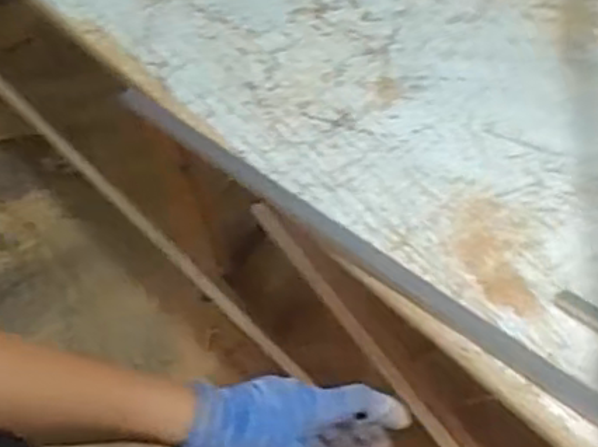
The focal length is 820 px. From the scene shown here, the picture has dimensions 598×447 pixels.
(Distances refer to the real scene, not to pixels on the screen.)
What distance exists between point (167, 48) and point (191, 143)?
0.662ft

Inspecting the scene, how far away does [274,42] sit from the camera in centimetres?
101.5

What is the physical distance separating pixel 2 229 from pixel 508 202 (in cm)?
164.5

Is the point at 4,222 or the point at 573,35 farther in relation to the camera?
the point at 4,222

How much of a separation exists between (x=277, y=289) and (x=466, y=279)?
3.229ft

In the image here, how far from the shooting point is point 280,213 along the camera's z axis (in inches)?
33.93

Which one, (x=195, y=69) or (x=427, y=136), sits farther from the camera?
(x=195, y=69)

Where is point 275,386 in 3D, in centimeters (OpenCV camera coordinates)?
(-1.5, 11.3, 57.9)

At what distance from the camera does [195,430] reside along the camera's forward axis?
1.779 ft

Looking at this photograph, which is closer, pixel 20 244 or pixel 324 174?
pixel 324 174

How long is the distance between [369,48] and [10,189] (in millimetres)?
1498

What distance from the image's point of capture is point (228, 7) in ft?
3.547

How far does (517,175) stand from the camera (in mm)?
827

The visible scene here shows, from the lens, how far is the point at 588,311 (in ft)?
2.334

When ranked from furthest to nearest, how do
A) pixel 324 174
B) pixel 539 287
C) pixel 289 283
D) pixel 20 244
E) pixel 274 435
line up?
pixel 20 244, pixel 289 283, pixel 324 174, pixel 539 287, pixel 274 435

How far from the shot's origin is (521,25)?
97.0 cm

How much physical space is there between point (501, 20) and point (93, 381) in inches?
26.84

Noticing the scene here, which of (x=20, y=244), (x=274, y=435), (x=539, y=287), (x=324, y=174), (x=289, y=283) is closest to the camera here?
(x=274, y=435)

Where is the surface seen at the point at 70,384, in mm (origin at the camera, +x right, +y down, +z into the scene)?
(-142, 101, 535)

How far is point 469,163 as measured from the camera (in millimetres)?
847

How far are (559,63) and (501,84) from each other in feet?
0.250

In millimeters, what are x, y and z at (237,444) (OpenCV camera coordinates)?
(-38, 142, 538)

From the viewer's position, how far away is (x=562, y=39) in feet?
3.096
